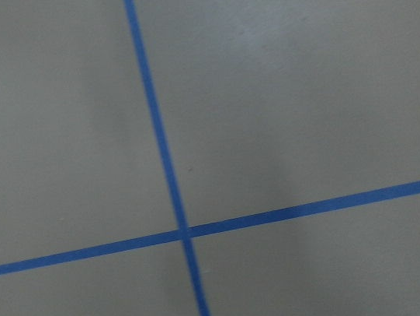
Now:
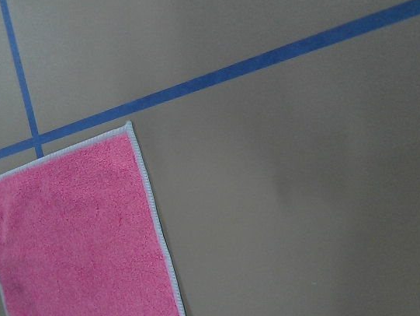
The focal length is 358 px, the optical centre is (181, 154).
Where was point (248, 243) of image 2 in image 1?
out of view
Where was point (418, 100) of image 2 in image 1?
[92, 310]
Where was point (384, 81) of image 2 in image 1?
[75, 295]
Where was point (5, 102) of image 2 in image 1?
out of view
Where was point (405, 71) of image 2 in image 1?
[86, 291]
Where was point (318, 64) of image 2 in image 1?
[41, 276]
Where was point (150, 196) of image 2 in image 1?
out of view
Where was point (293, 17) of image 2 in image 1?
[28, 242]
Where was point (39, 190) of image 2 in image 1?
out of view
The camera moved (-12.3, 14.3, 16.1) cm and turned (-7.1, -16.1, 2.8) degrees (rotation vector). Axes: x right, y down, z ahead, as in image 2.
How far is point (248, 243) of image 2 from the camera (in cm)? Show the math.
In image 1: out of view, so can't triangulate
Depth by eye ≈ 27.9 cm
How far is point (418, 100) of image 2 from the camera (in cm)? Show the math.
In image 1: (92, 310)
Lens distortion: small
Without the rotation = (92, 310) rotated by (7.1, 16.1, -2.8) degrees = (202, 258)
Parallax in x = 202 - 418 = -216 px
Pixels from centre = 202 - 181 = 21 px
Depth = (focal length * move right - pixels from centre * move ahead) / parallax = (358 * (-12.3) - 21 * 16.1) / (-216) = (-4403.4 - 338.1) / (-216) = -4741.5 / (-216) = 22.0 cm
